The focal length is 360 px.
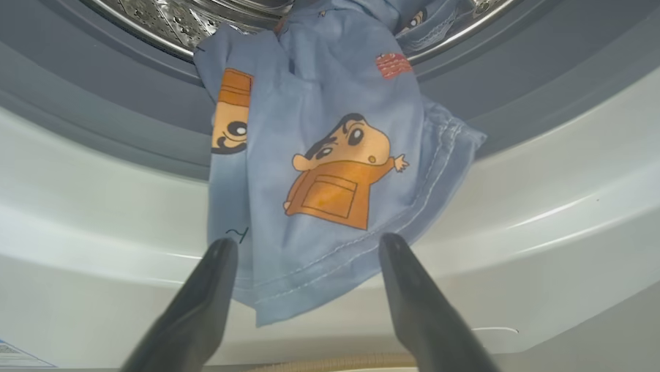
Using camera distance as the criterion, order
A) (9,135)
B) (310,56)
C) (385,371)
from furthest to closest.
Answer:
(385,371)
(310,56)
(9,135)

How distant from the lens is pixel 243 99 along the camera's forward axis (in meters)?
0.163

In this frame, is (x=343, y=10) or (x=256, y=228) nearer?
(x=256, y=228)

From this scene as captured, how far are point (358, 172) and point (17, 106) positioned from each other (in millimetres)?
126

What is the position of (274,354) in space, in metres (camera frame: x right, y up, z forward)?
(-0.047, -0.143, 0.310)

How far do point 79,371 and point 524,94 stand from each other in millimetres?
461

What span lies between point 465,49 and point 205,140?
0.149 m

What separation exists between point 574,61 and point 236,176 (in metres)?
0.147

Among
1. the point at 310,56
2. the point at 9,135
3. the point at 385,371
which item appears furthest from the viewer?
the point at 385,371

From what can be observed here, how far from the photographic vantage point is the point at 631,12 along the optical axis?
134 mm

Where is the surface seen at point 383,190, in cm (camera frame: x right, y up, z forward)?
(2.1, -0.2, 14.5)

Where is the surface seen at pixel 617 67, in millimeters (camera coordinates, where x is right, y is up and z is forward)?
(108, 45, 135)

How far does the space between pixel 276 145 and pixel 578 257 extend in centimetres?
19.5

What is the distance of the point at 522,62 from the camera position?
171mm

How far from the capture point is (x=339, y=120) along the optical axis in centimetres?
15.7

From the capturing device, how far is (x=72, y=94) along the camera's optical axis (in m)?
0.132

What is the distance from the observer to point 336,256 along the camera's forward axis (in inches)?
5.44

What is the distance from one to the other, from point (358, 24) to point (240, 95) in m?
0.074

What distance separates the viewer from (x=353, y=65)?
17.2 centimetres

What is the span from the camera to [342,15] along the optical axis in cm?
19.4

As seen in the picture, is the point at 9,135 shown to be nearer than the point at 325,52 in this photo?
Yes

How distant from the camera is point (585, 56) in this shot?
145mm
